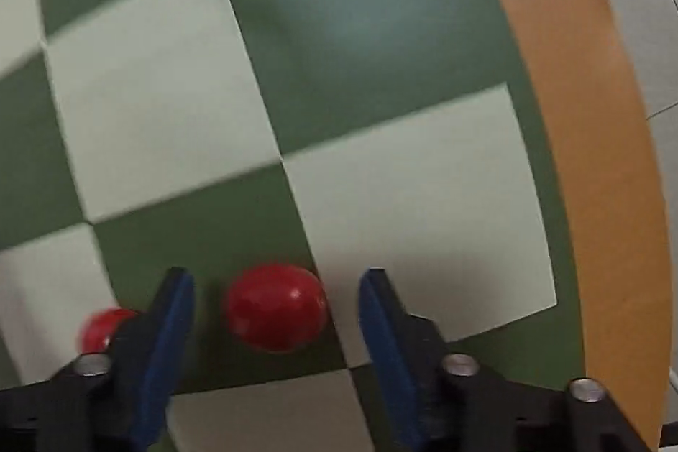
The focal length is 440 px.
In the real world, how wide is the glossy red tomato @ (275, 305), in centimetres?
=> 2.9 centimetres.
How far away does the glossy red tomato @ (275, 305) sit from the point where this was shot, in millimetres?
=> 120 millimetres.
